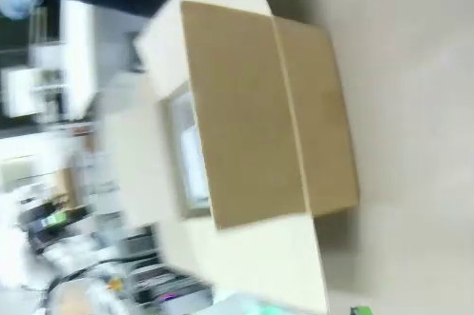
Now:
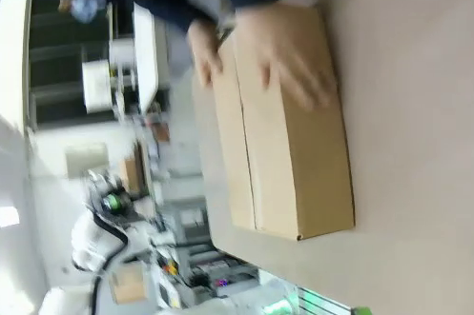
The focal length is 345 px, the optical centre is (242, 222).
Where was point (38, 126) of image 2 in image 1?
out of view
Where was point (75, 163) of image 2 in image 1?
[6, 176]
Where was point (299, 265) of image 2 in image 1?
hidden
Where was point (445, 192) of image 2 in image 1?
[436, 214]
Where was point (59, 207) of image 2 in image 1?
out of view
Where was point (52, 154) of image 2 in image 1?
out of view
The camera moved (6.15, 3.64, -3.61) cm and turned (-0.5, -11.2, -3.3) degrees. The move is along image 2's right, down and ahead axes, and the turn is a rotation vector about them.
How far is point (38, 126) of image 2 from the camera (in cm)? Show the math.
Match in image 1: out of view, so can't triangulate
Estimated depth ~ 469.8 cm
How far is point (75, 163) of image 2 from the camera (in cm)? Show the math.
Match in image 1: (6, 176)
Lens distortion: too large to triangulate
Estimated depth ~ 498.1 cm
